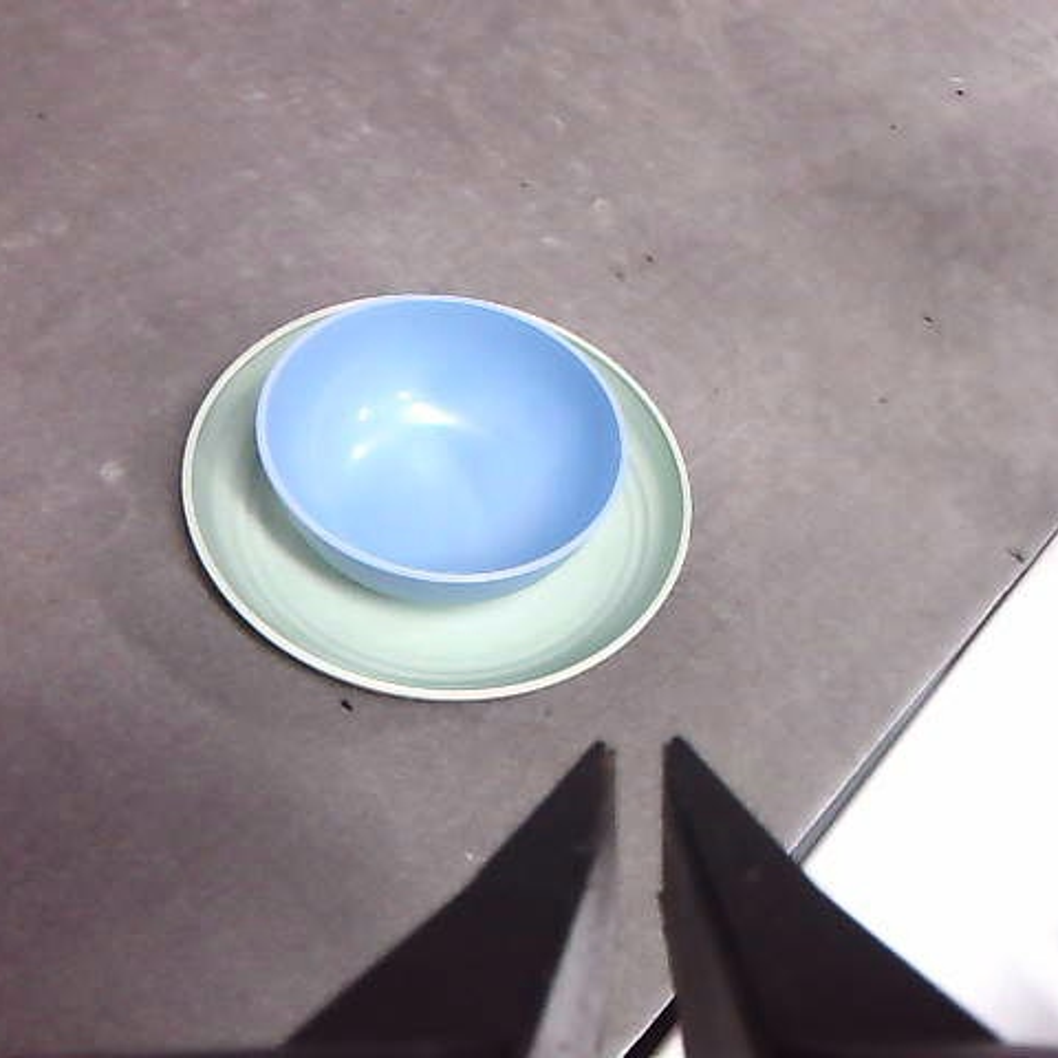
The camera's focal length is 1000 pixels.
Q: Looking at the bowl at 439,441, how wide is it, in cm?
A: approx. 14.0 cm
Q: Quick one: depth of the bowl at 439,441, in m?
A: approx. 0.442 m
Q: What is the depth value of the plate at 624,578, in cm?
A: approx. 41.7 cm
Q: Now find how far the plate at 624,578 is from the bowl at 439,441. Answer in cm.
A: approx. 10.4 cm
